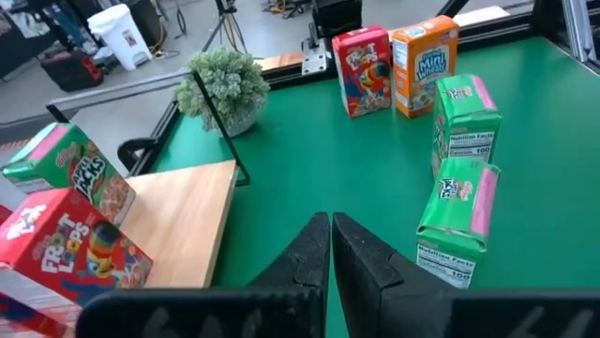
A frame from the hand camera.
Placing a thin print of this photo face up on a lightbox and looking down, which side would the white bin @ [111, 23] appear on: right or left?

Left

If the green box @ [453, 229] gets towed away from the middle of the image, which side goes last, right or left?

Left

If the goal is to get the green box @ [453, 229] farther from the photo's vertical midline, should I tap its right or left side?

Left

